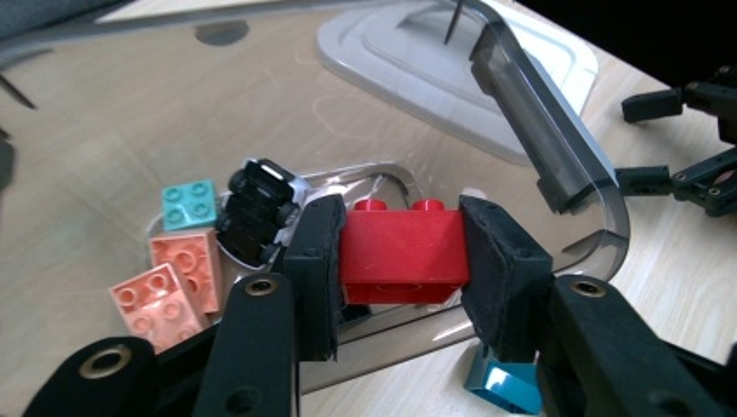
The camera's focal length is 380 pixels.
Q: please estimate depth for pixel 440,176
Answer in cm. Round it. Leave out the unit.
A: 29
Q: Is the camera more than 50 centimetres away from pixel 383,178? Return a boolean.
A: False
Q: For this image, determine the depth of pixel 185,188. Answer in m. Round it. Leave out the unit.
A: 0.25
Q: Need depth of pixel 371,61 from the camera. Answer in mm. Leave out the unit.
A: 218
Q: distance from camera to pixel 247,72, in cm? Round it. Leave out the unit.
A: 20
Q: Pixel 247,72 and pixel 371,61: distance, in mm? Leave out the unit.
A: 69
